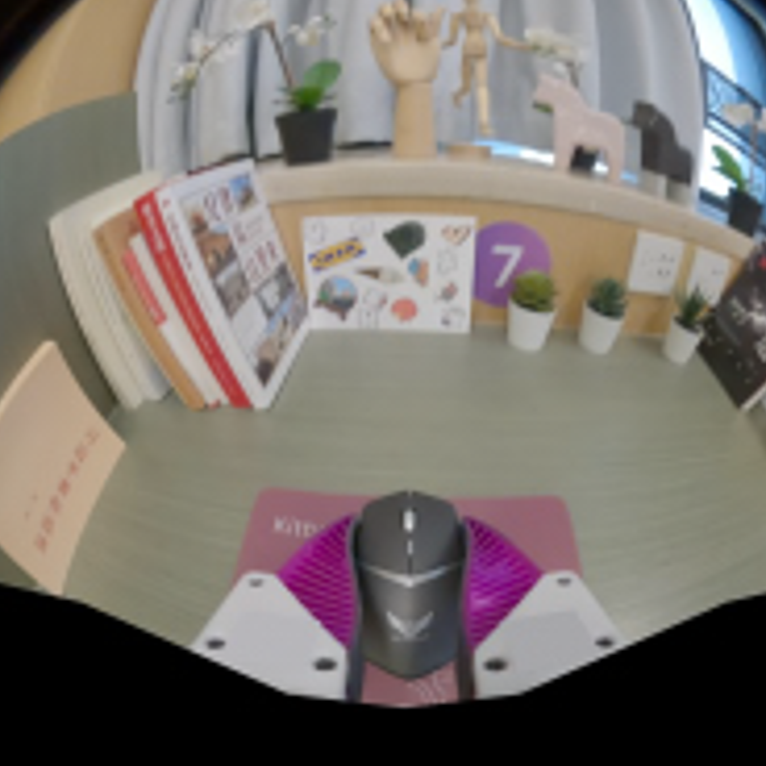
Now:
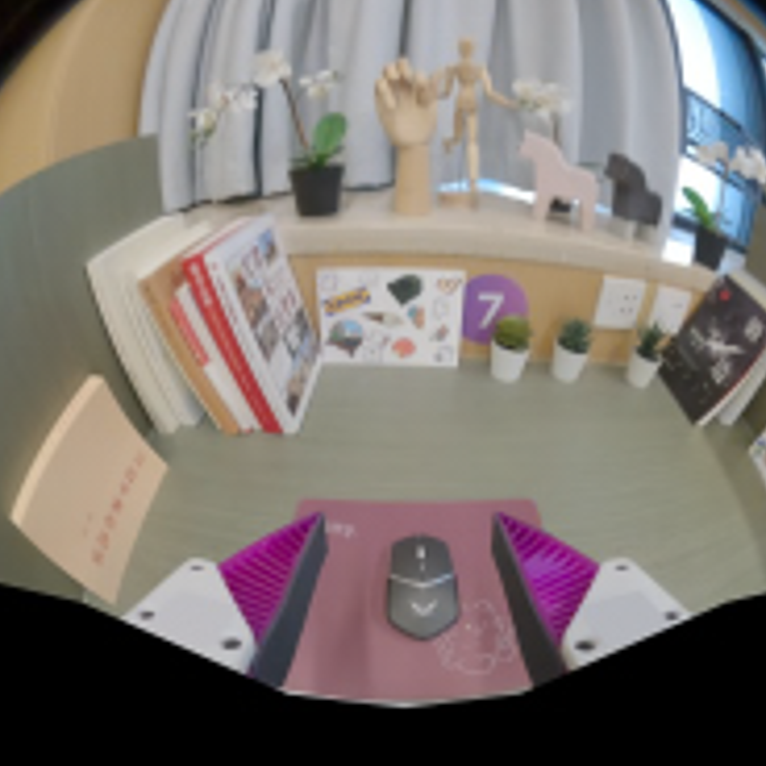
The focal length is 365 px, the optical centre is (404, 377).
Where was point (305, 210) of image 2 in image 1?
[293, 156]
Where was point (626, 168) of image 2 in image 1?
[654, 117]
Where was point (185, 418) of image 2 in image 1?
[149, 391]
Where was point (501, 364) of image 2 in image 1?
[521, 330]
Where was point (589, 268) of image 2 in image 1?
[620, 220]
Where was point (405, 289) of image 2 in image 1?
[406, 239]
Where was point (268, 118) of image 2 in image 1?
[262, 78]
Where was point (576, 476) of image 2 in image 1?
[614, 467]
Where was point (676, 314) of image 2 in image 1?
[715, 281]
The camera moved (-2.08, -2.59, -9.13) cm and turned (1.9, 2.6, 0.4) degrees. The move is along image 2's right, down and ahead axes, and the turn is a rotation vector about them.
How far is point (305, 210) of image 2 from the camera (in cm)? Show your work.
Same point in image 1: (293, 156)
Lens distortion: too large to triangulate
Depth by eye ≈ 49.7 cm
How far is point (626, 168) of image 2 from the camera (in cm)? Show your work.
Same point in image 1: (654, 117)
Lens distortion: too large to triangulate
Depth by eye ≈ 43.4 cm
